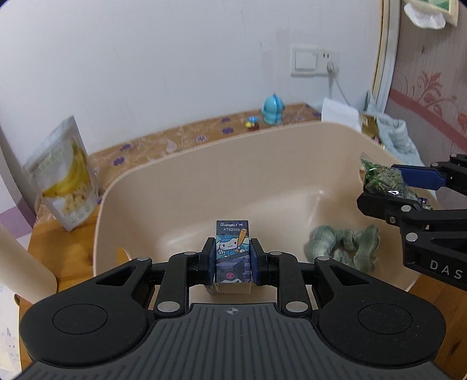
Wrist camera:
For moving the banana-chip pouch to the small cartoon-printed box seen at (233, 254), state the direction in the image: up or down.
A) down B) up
A
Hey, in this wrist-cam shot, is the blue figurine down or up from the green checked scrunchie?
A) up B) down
A
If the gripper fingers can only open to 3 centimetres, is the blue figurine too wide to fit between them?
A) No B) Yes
B
